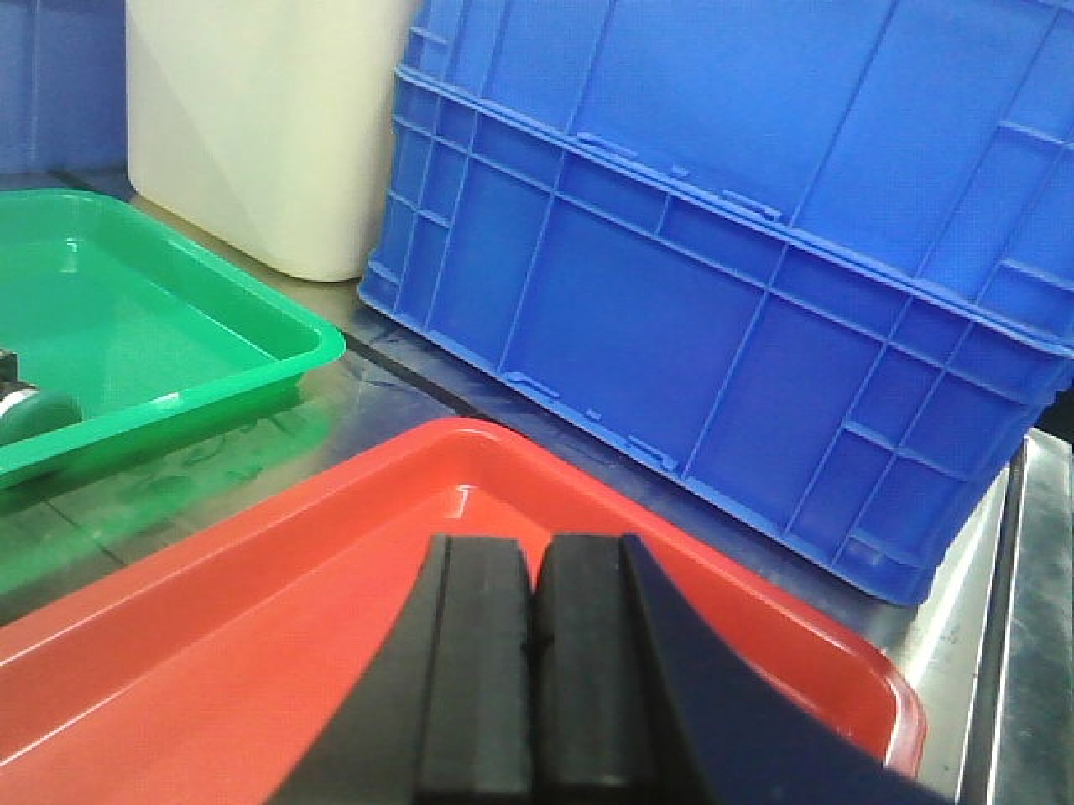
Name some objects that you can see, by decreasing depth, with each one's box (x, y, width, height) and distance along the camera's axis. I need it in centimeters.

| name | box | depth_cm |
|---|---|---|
| blue plastic crate | [0, 0, 126, 174] | 62.9 |
| white plastic container | [126, 0, 292, 282] | 56.1 |
| green tray | [0, 190, 344, 298] | 50.2 |
| blue plastic crate | [359, 79, 713, 525] | 43.6 |
| blue plastic crate | [406, 0, 668, 340] | 38.9 |
| red tray | [0, 419, 925, 384] | 30.0 |

